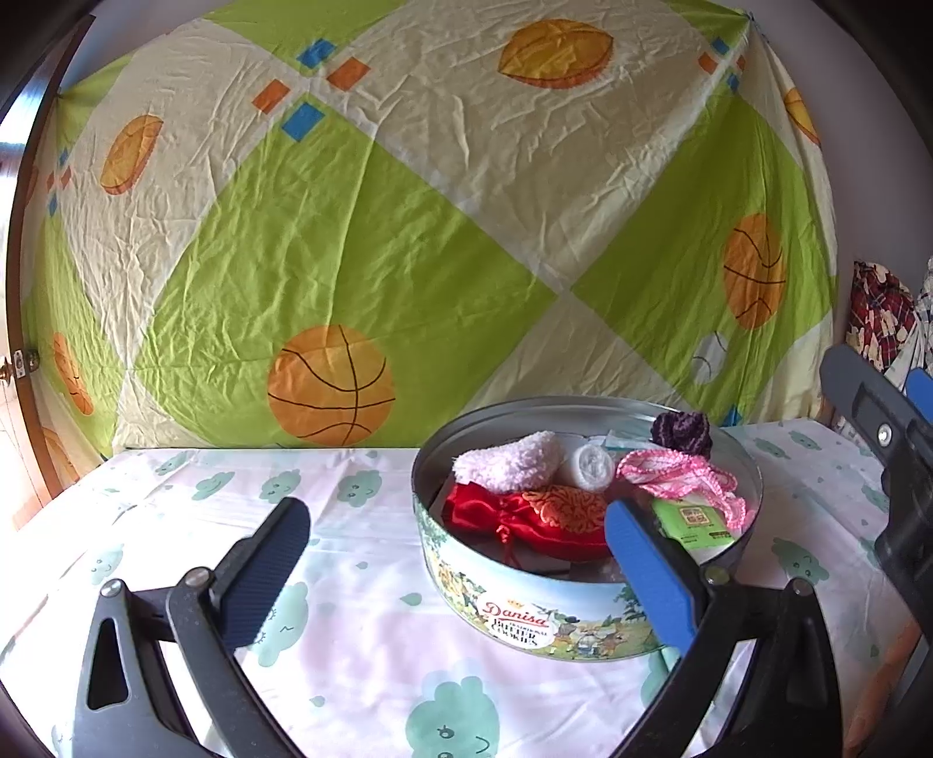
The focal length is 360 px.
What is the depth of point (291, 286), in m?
0.32
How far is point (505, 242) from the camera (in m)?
0.32
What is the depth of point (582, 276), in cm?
33.6
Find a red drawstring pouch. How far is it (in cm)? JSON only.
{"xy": [525, 522], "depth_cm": 18.7}
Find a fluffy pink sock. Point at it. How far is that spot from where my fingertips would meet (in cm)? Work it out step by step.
Where the fingertips would meet: pixel (455, 491), depth ≈ 13.1 cm
Fluffy pink sock: pixel (510, 463), depth ≈ 21.3 cm
Ahead = object depth - fingertip depth = 21.3 - 13.1 = 8.2 cm
Right of the fingertips ≈ 3.3 cm
Down from the fingertips ≈ 0.5 cm
Straight-line distance = √(ahead² + right² + down²) = √(8.2² + 3.3² + 0.5²) = 8.9 cm
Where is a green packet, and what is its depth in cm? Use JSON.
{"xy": [691, 519], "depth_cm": 19.8}
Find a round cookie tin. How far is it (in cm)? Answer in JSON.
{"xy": [542, 624], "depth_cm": 14.5}
